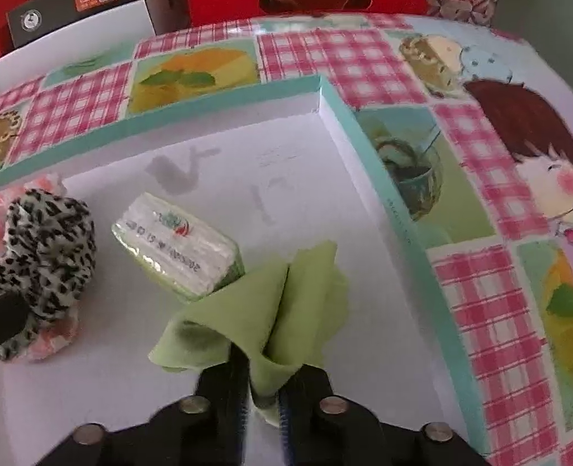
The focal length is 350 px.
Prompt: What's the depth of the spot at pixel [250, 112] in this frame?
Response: Close to 0.220 m.

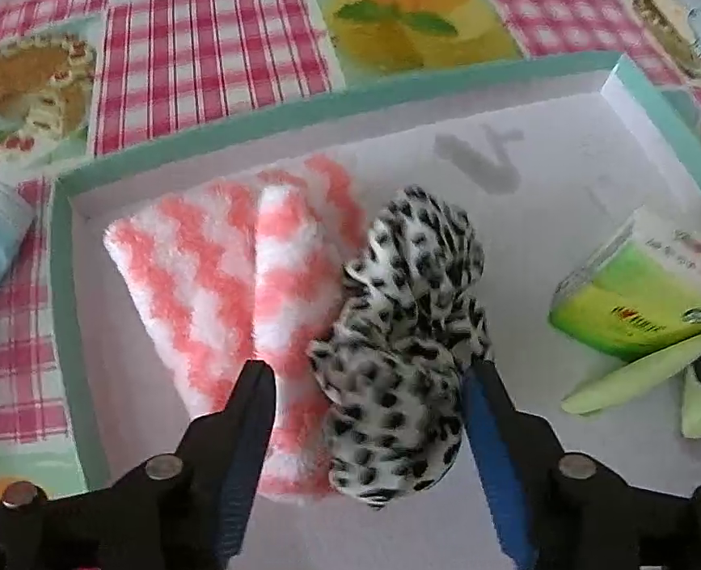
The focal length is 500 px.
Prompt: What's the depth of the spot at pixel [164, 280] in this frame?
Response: Close to 0.144 m.

